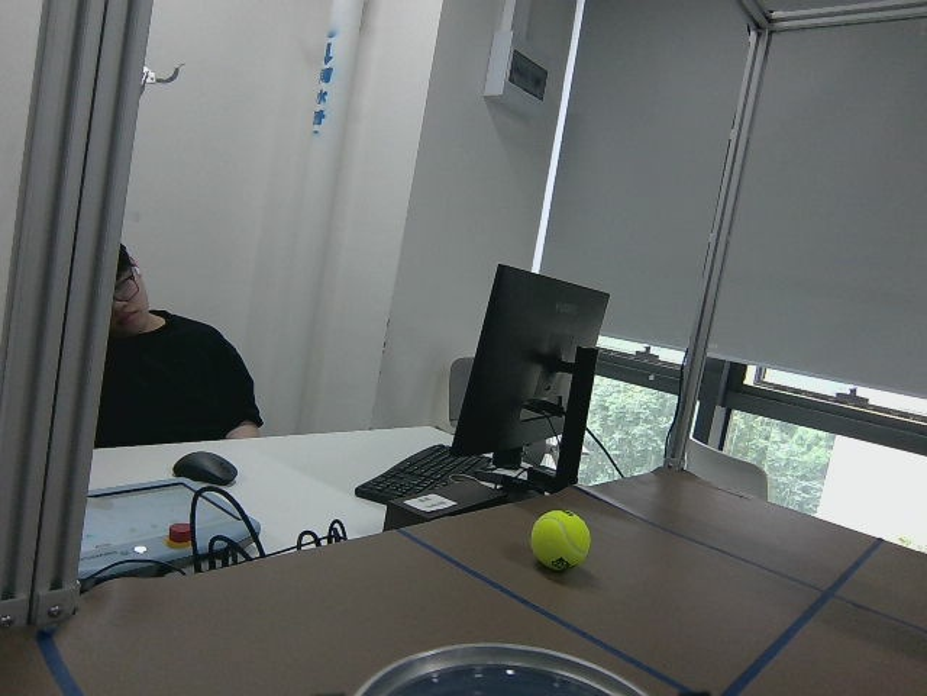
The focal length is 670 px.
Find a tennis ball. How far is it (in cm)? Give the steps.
Pixel: (561, 540)
Endpoints: (530, 540), (590, 540)
Size in the image = 590 - 530 = 60 px
Real size ≈ 6.8 cm
Depth = focal length × real size / size in the image = 670 × 6.8 / 60 = 75.9 cm
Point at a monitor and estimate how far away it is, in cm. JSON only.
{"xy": [532, 373], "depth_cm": 122.7}
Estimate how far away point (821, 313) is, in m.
2.45
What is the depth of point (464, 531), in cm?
84.8
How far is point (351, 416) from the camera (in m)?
2.52
